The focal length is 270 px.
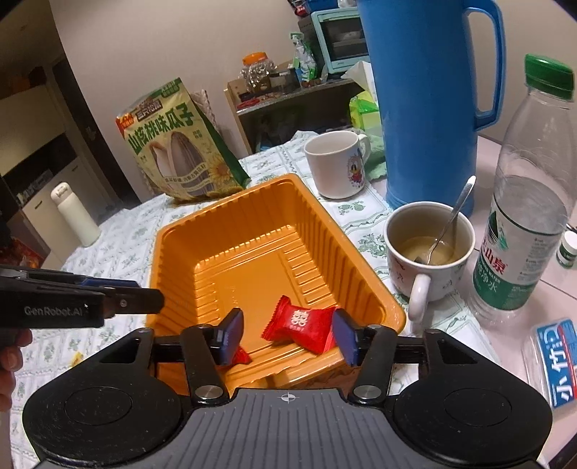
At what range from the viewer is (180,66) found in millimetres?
1013

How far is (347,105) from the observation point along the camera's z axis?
1.229 meters

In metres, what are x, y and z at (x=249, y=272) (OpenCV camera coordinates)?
(-0.049, 0.029, 0.341)

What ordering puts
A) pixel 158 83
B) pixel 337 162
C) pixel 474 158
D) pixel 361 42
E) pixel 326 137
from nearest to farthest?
pixel 474 158, pixel 337 162, pixel 326 137, pixel 361 42, pixel 158 83

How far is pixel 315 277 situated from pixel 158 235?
0.223m

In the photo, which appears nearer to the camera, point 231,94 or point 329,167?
point 329,167

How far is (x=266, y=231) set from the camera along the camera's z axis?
384 millimetres

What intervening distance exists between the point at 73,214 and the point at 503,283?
82.0 cm

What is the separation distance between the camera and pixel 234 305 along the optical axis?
305 millimetres

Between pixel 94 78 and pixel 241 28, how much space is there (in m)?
0.803

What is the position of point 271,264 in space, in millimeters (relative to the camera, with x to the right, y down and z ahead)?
(-20, 19, 340)

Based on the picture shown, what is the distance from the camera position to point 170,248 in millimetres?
347

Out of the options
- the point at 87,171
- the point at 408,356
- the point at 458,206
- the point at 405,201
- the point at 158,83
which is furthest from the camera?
the point at 87,171

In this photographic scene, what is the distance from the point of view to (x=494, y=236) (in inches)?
5.84

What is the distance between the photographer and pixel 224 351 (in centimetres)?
9.1

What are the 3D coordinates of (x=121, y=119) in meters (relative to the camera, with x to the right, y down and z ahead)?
(-0.321, -0.250, 0.405)

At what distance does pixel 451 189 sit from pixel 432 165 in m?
0.039

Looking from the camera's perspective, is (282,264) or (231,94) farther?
(231,94)

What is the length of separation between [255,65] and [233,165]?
81.9cm

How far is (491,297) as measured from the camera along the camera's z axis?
0.172 meters

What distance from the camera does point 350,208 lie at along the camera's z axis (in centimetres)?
37.3

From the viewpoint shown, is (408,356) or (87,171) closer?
(408,356)

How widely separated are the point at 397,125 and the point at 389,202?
11.8cm
